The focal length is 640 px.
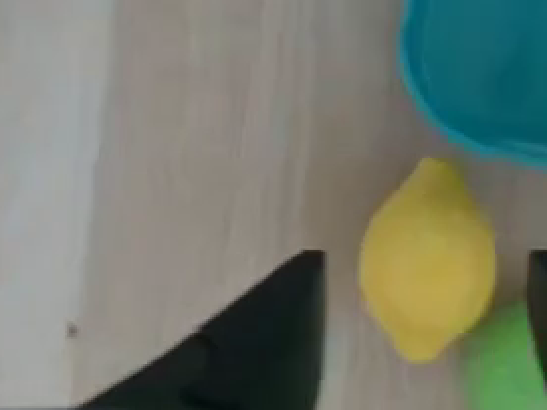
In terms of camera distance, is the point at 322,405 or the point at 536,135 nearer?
the point at 536,135

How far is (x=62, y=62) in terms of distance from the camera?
8.64 inches

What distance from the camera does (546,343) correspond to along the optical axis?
9.3cm

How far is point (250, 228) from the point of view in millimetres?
222

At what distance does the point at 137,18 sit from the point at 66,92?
0.033 metres

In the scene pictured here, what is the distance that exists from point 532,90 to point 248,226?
10.7 centimetres

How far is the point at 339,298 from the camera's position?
22.3 centimetres

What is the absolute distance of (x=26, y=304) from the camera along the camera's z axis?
0.758 feet

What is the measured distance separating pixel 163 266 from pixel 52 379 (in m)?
0.054

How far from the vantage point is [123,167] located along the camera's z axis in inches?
8.76

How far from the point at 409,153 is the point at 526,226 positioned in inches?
1.93

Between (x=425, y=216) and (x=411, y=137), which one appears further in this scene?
(x=411, y=137)

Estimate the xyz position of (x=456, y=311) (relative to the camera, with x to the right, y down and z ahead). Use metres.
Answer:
(0.056, 0.032, 0.189)

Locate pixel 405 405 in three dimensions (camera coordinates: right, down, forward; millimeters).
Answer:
(47, 71, 227)

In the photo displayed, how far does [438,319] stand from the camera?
0.189 m

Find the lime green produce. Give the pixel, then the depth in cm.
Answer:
[514, 385], 19.2 cm

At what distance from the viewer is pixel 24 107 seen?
0.222 meters

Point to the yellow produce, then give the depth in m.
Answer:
[427, 256], 0.185 m
